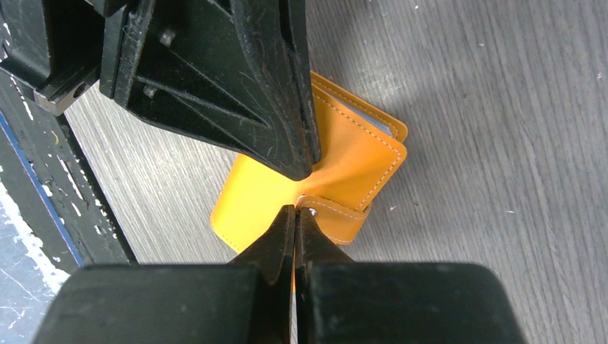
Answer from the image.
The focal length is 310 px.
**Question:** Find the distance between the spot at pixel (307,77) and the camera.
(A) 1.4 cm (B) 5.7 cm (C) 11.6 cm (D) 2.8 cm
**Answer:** (C) 11.6 cm

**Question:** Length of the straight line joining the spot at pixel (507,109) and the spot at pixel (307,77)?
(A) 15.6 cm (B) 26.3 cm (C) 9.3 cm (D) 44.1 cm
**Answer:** (C) 9.3 cm

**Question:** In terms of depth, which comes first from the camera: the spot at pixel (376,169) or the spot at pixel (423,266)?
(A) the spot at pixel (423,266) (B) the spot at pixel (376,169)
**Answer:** (A) the spot at pixel (423,266)

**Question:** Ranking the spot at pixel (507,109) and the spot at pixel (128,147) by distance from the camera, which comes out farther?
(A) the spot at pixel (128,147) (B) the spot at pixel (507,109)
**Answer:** (A) the spot at pixel (128,147)

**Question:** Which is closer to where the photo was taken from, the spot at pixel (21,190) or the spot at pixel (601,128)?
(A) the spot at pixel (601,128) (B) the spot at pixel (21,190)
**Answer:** (A) the spot at pixel (601,128)

